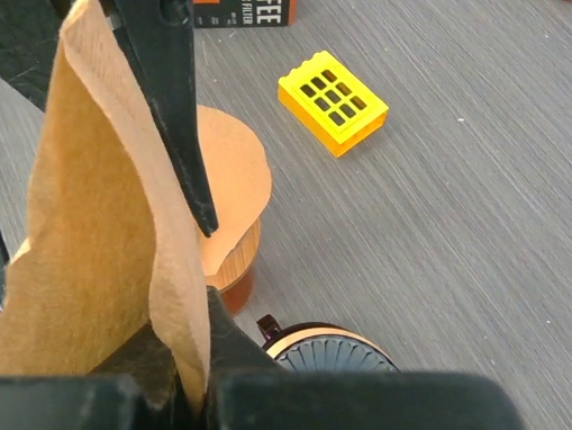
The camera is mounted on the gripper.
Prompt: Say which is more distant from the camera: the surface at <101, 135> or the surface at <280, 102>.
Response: The surface at <280, 102>

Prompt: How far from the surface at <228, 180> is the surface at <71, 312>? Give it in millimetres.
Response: Around 194 mm

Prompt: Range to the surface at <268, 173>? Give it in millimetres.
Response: Around 278 mm

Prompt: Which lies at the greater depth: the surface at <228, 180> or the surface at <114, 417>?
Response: The surface at <228, 180>

